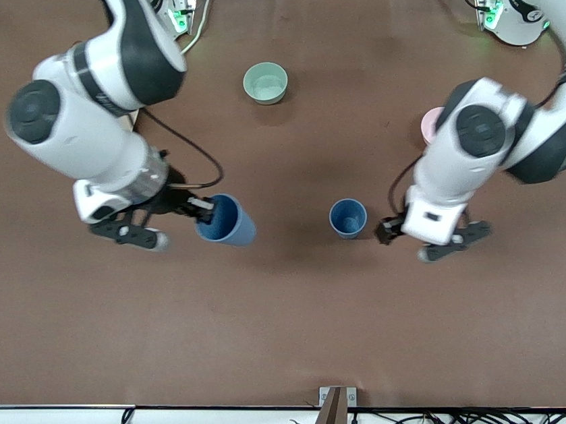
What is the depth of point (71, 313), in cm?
103.8
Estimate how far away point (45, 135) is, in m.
0.45
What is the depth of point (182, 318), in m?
1.03
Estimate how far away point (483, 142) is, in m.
0.51
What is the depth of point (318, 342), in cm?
100.8
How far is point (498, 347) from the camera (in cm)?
99.2
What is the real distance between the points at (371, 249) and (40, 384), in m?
0.80
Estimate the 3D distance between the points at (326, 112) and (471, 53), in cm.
45.3
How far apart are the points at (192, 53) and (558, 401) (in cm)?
127.3
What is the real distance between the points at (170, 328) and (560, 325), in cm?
89.0
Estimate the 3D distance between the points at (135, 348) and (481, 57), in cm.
116.7
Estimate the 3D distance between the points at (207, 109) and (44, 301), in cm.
61.3
